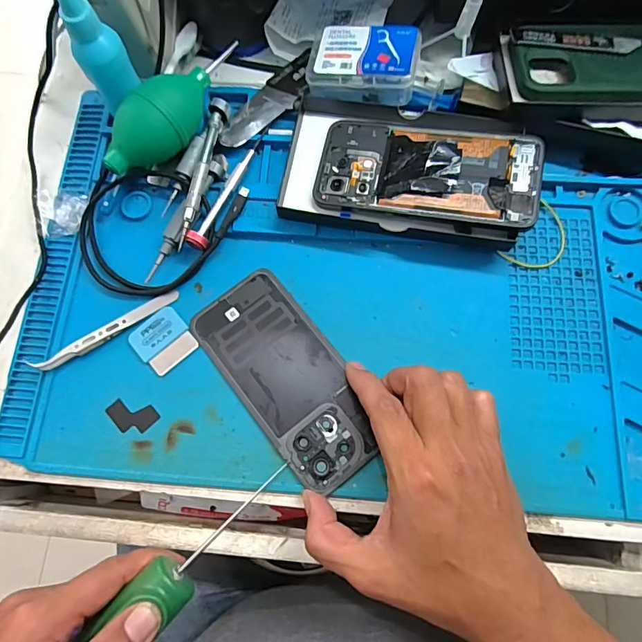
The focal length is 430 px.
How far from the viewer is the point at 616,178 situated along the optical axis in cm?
34.8

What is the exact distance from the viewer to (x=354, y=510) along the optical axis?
290mm

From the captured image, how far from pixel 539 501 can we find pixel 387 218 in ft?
0.725

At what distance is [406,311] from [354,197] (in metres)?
0.094

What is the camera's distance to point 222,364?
1.035 ft

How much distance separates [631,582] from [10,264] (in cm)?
51.2

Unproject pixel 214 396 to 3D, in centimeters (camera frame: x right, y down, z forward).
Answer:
(-7.6, 5.4, 31.0)

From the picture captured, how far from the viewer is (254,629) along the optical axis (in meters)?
0.315

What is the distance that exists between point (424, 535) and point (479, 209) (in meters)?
0.217

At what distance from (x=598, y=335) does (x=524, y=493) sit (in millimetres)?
125

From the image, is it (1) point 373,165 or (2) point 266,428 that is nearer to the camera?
(2) point 266,428

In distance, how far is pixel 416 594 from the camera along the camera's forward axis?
0.770 feet

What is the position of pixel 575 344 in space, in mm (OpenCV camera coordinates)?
(184, 17, 314)

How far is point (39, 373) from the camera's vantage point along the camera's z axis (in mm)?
316

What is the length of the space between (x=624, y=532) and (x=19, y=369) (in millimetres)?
434

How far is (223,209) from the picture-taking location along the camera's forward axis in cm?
33.9

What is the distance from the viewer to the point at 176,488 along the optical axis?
0.300m

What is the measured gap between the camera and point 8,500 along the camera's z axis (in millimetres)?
340

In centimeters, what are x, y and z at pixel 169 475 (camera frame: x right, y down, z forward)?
(-10.5, 10.6, 29.9)
